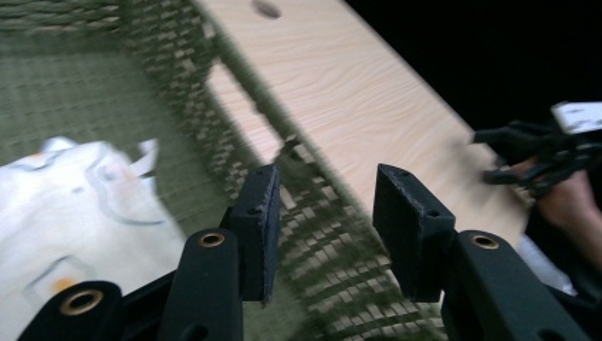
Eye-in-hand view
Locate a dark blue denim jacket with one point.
No dark blue denim jacket visible
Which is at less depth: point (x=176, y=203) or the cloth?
The cloth
